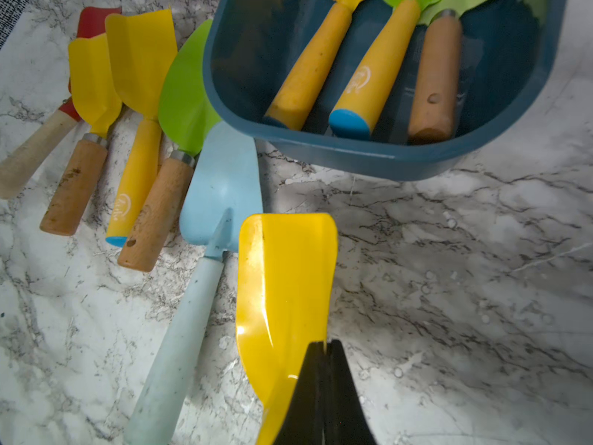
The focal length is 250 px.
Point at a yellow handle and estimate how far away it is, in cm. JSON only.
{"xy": [141, 165], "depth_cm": 20.3}
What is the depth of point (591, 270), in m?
0.13
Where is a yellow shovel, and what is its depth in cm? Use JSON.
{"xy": [141, 36], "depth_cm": 23.3}
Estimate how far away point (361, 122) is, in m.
0.14
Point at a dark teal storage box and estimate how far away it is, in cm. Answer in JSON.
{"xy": [262, 31], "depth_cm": 17.4}
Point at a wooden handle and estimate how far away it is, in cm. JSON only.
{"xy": [430, 127], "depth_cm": 13.0}
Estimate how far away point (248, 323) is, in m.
0.12
